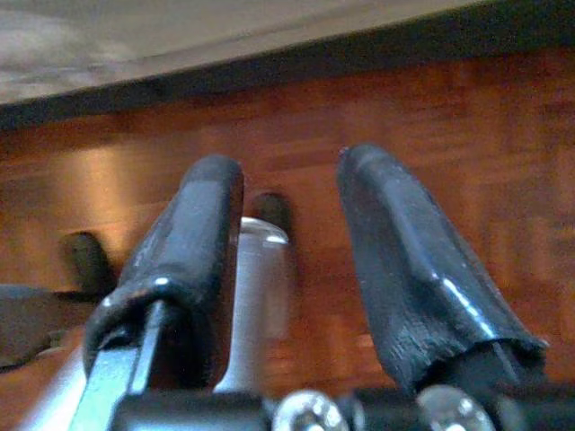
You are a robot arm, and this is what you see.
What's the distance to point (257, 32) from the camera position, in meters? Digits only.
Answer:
0.419
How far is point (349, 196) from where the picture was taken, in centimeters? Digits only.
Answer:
8.7
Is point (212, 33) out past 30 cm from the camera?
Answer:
Yes.
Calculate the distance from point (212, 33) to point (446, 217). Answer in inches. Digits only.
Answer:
15.9
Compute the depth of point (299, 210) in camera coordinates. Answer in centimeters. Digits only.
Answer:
63.4
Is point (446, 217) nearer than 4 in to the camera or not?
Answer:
Yes.
